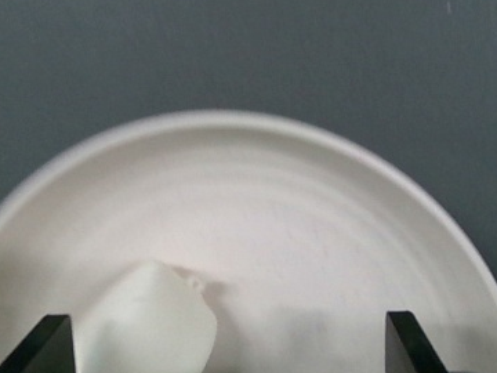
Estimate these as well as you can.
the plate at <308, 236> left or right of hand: Right.
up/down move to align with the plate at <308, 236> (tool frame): 28 millimeters up.
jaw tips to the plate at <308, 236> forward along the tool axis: 28 millimeters.
